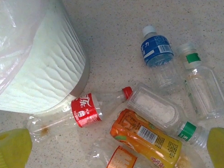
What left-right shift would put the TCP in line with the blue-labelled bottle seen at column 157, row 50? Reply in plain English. My estimate is 3.3 inches to the right.
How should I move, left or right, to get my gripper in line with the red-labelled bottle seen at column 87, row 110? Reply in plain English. The answer is left.
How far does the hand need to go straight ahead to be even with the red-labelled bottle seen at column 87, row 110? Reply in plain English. 8.3 inches from the fingertips.
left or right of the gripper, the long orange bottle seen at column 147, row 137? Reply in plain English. My answer: right.
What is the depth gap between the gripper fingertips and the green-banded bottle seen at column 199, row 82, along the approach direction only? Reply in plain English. Approximately 9.1 inches.
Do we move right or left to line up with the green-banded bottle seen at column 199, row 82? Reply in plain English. The green-banded bottle seen at column 199, row 82? right.
